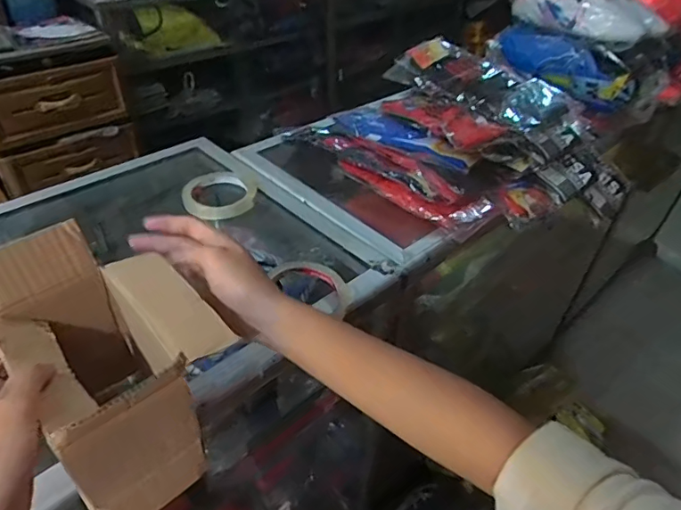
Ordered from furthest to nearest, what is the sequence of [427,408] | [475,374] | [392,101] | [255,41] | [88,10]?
[255,41] > [88,10] > [475,374] > [392,101] > [427,408]

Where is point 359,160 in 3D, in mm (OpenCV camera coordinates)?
(28, -137, 730)

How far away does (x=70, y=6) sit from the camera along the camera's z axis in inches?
63.59

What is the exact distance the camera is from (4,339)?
33.2cm

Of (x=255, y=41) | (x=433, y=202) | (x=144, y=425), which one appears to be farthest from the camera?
(x=255, y=41)

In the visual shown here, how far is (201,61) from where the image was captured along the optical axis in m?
2.000

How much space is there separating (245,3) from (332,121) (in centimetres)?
148.0

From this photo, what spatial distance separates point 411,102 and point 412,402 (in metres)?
0.603

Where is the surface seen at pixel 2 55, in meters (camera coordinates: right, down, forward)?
(-0.925, -0.544, 1.367)

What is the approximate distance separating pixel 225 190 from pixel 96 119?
1.102 m

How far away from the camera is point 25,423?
280 millimetres

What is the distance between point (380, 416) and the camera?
0.391 m

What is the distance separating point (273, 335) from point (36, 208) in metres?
0.568

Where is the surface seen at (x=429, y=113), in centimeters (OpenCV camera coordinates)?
(14.0, -22.4, 79.2)

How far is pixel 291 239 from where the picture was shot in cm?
65.6

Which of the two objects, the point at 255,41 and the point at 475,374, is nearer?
the point at 475,374

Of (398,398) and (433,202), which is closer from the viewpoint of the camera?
(398,398)

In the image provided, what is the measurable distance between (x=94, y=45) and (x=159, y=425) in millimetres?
1506

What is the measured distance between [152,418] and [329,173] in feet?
1.695

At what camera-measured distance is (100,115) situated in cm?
156.7

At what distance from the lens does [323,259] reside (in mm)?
594

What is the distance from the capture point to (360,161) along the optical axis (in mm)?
729

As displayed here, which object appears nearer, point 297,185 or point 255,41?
point 297,185
